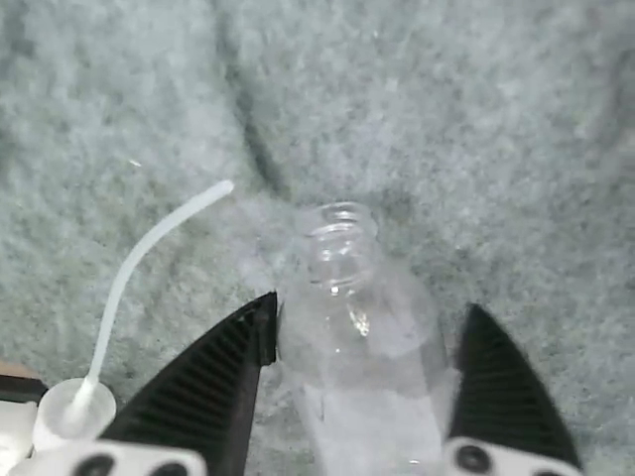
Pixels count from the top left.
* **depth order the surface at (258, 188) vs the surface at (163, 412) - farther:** The surface at (258, 188).
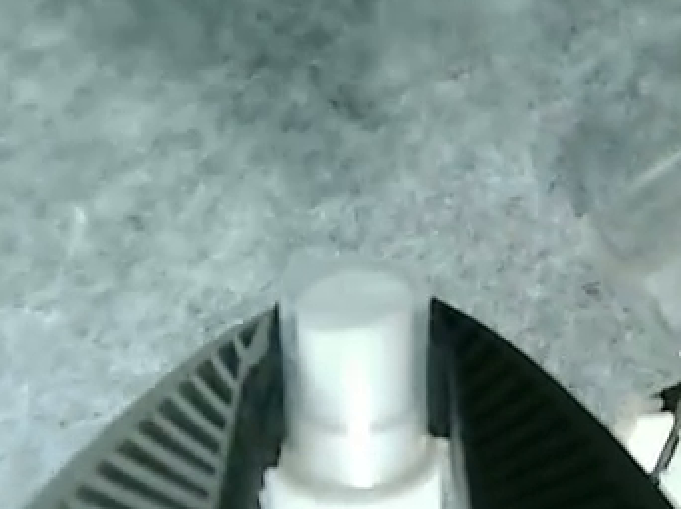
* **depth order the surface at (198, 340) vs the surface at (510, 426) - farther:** The surface at (198, 340).
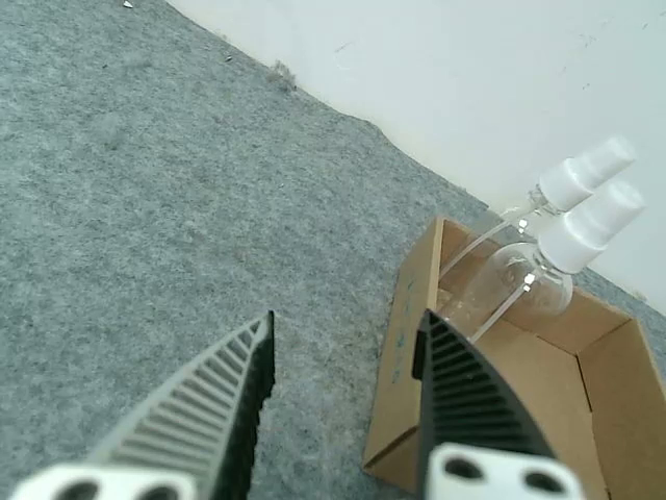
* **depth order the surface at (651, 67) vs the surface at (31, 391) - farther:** The surface at (651, 67).
